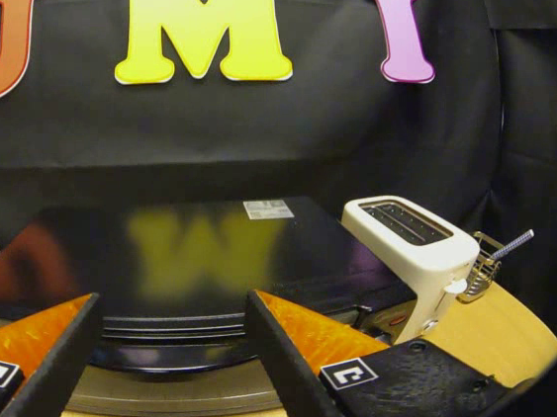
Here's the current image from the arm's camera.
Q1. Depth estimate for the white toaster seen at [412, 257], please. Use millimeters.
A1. ~305 mm

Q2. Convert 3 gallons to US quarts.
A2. Three gallons is equal to 12 US quarts.

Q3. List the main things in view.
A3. Colorful letters, black backdrop, glossy black panel, white toaster, metal utensil-like object, light wood-colored surface, orange and black gripper fingers

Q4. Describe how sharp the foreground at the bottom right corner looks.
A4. Dark and blurry

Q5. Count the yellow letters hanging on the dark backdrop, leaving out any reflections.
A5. One

